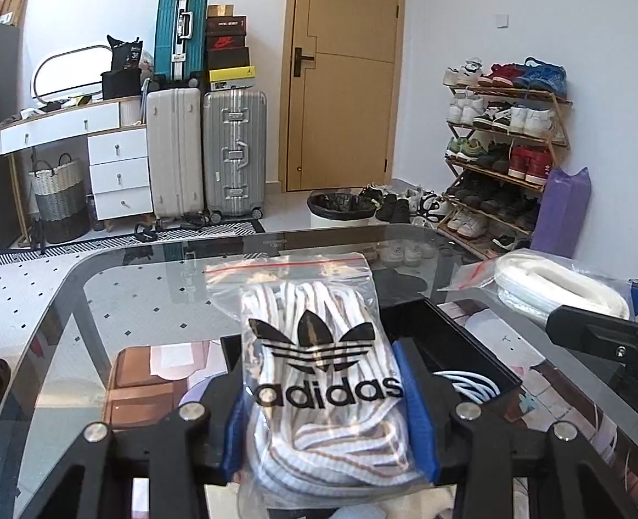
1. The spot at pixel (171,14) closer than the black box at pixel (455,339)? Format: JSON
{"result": false}
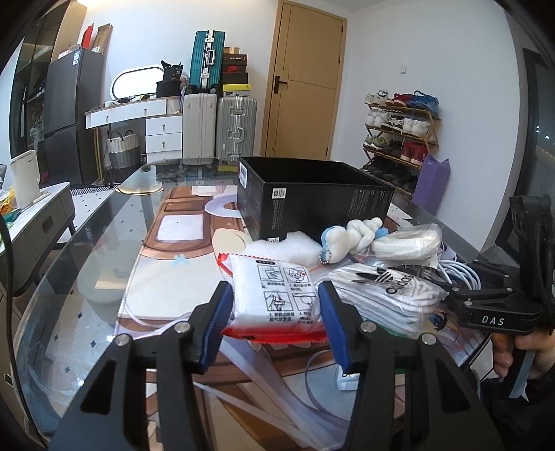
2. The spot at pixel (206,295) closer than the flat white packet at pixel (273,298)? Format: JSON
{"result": false}
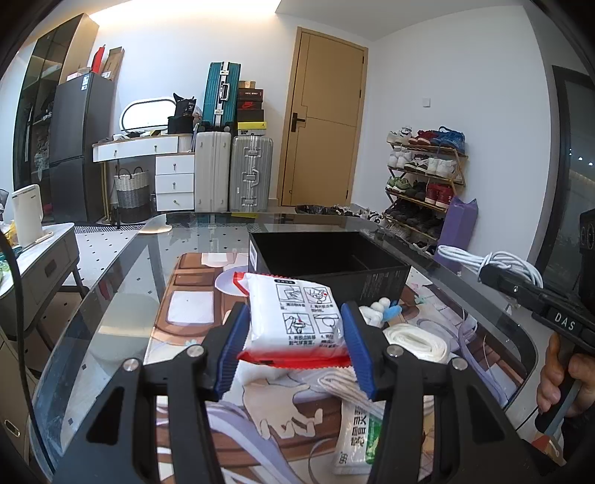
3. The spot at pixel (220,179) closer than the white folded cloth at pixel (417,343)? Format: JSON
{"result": false}
